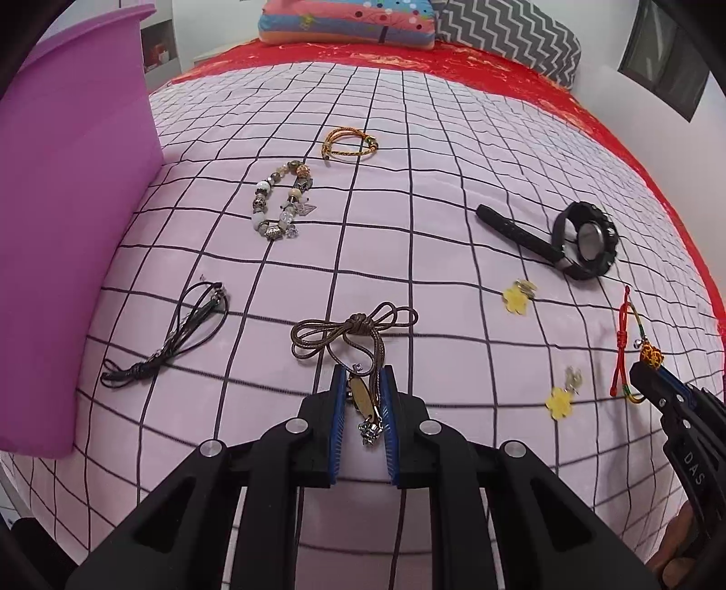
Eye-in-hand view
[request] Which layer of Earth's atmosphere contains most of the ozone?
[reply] The stratosphere
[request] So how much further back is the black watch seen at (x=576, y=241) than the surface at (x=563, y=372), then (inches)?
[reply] 2.5
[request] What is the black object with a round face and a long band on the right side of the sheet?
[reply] It is a wristwatch.
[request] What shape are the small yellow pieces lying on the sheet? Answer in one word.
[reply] Flower
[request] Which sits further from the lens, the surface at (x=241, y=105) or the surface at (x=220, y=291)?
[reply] surface at (x=241, y=105)
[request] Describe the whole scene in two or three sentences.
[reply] Several small accessories, including beaded and corded bracelets, are spread out on a pale sheet with a dark grid pattern. A gripper reaches in from the bottom with its jaws around a brown cord piece, and a large pinkish-purple container stands on the left. Pillows and a red cloth are visible at the far end.
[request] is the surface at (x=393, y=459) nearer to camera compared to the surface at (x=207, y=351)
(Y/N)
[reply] Y
